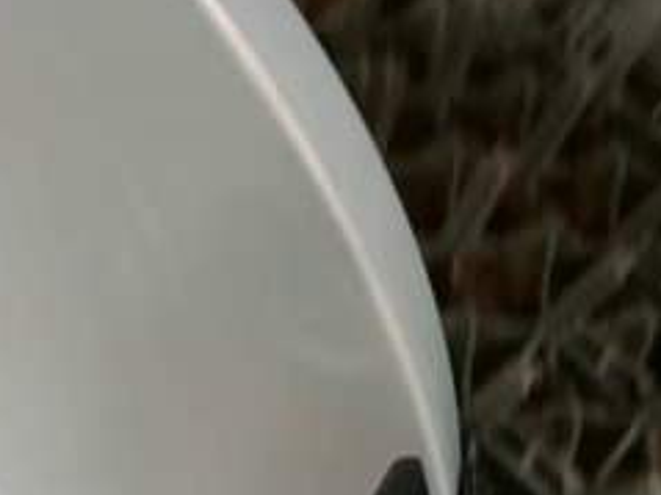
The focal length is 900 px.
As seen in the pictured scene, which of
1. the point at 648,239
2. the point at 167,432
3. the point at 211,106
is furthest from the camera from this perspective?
the point at 648,239

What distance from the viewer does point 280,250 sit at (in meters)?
0.102

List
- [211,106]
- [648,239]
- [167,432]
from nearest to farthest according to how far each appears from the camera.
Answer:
[211,106]
[167,432]
[648,239]

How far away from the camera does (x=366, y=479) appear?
0.370 feet

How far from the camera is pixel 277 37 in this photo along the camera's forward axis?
89 millimetres

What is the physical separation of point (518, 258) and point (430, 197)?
46 mm

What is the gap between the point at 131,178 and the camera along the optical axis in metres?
0.110

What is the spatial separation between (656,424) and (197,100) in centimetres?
31.3

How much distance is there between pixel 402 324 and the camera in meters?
0.095

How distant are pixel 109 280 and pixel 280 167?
39 mm

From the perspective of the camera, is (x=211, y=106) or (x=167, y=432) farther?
(x=167, y=432)

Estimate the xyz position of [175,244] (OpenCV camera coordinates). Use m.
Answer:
(-0.018, -0.001, 0.111)

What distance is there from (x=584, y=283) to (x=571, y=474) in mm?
80

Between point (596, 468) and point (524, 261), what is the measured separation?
0.290 ft

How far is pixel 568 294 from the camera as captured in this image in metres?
0.374

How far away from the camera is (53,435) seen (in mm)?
144

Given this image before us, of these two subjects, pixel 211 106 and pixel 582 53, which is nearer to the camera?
pixel 211 106

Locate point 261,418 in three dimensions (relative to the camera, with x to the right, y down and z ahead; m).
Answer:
(-0.008, 0.022, 0.119)

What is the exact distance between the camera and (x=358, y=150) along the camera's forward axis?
0.094 m

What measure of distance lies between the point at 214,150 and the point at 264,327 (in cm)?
2.4

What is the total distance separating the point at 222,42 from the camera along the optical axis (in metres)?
0.087

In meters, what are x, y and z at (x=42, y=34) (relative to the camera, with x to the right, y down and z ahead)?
(-0.032, -0.024, 0.104)
